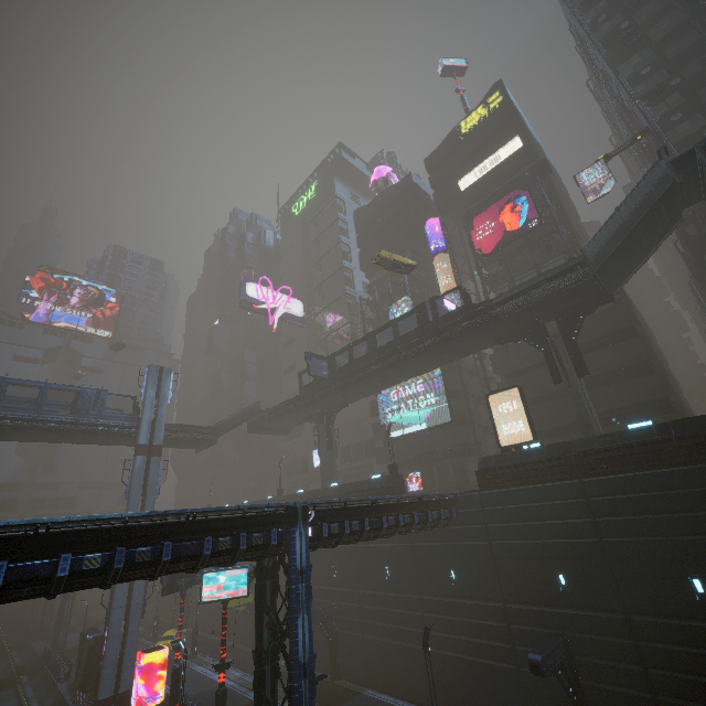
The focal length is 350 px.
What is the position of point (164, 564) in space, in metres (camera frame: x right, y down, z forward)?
(-6.11, 6.86, 11.46)

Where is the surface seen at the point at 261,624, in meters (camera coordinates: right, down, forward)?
(-3.90, 11.64, 15.11)

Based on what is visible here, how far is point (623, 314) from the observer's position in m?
28.1

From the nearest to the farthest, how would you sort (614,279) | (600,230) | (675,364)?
(600,230)
(614,279)
(675,364)

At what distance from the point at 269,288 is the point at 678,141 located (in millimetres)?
57335

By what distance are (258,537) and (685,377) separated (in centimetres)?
8061

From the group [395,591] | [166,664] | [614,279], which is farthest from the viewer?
[166,664]

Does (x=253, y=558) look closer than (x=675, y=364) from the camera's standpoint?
Yes

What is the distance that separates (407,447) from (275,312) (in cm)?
3723

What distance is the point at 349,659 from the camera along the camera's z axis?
27.3 metres

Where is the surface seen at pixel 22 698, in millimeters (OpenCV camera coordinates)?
(-30067, 31472, 32125)

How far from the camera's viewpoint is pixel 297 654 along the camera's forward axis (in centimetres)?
1319

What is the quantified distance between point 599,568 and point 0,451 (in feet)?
337

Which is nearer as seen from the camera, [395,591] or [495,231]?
[395,591]

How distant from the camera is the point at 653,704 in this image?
596 inches

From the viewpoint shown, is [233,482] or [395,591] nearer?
[395,591]

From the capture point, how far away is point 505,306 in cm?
2486

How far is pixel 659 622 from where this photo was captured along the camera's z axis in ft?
51.0

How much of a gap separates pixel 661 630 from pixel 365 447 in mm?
37898

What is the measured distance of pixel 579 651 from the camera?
17266 mm

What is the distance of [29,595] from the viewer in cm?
959

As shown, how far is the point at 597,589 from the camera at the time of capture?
17469mm

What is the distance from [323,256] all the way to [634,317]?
55.0 metres
